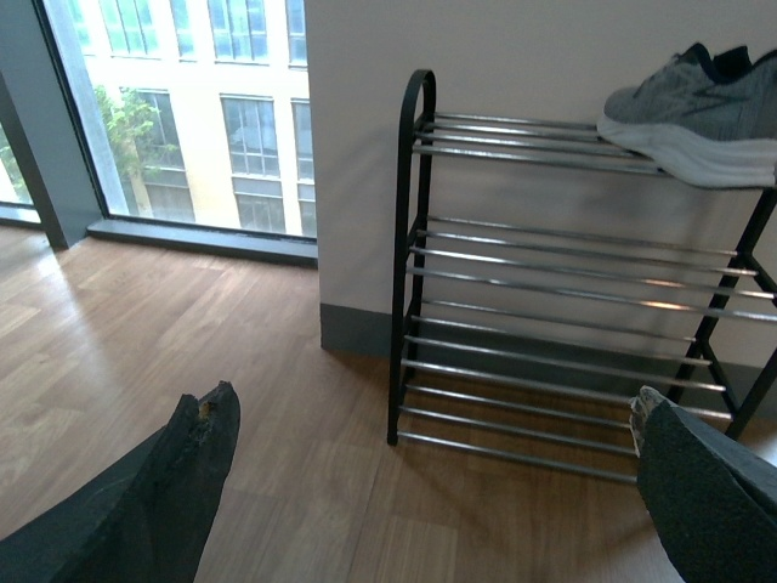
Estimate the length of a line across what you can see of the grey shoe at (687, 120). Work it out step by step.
True span ≈ 12.2 cm
Endpoints: (687, 51), (687, 181)
Apparent span = 181 - 51 = 130 px
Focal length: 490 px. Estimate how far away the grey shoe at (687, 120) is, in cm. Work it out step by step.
Distance from the camera = focal length * true span / apparent span = 490 * 12.2 / 130 = 46.0 cm
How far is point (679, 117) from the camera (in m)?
0.433
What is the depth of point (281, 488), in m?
0.703
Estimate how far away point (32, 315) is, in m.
1.096
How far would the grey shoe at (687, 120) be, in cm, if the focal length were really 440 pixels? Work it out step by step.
Distance from the camera = focal length * true span / apparent span = 440 * 12.2 / 130 = 41.3 cm
